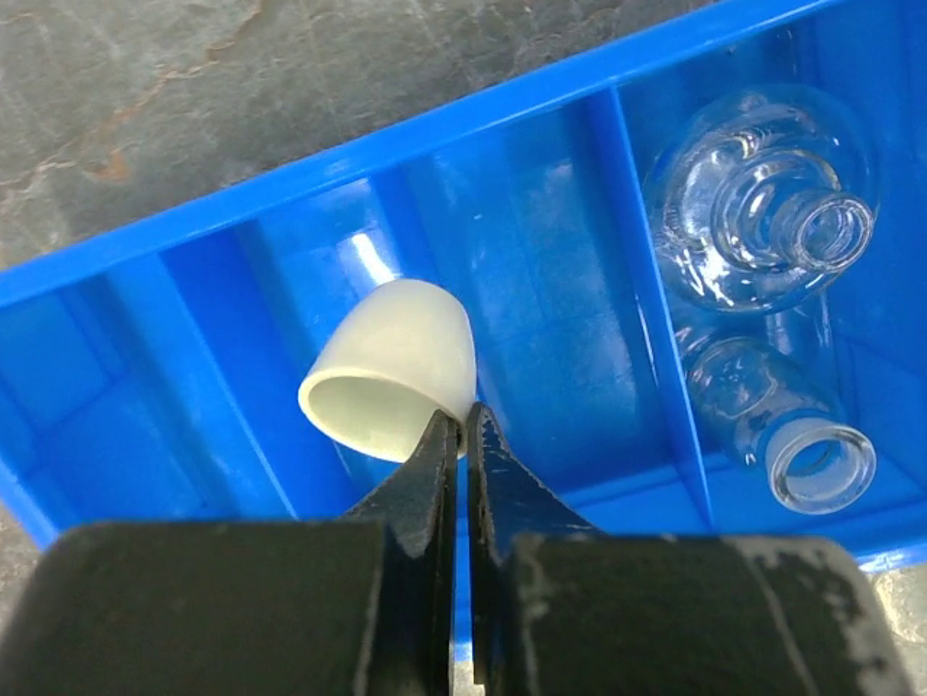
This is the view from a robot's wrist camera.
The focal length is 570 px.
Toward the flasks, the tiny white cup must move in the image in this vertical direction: up.
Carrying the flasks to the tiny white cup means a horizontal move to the left in the frame.
